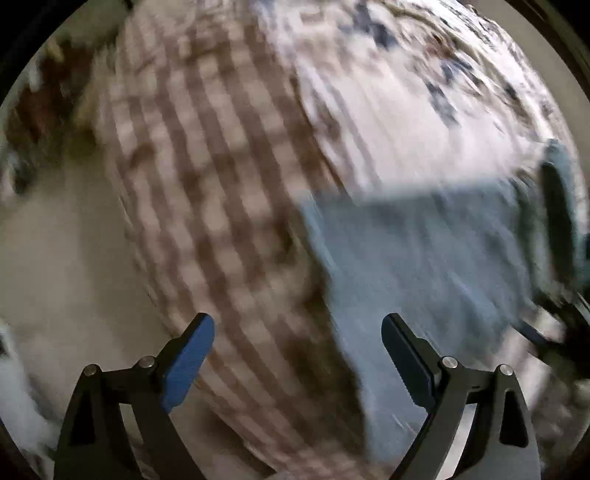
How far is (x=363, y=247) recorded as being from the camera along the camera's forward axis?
0.190 meters

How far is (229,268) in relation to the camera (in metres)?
0.183

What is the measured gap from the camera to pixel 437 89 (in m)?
0.214

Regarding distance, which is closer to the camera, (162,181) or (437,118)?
(162,181)

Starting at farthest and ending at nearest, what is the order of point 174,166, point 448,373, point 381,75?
point 381,75 → point 174,166 → point 448,373

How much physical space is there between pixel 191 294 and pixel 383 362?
184 millimetres

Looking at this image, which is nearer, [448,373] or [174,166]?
[448,373]

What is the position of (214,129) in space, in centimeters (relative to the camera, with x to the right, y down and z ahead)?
(-7.4, -11.1, 17.5)

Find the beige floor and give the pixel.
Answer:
(55, 259)

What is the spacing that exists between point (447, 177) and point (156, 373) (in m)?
0.300

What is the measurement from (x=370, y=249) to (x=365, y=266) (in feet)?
0.052

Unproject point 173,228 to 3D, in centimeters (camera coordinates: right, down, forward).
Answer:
(-10.6, -2.0, 17.7)

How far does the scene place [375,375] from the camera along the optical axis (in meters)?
0.181

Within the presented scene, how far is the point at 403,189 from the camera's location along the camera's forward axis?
199 mm

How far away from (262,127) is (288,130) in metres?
0.024

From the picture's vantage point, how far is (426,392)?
60 millimetres

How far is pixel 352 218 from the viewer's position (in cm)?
18.9

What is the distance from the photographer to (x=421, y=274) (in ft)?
0.640
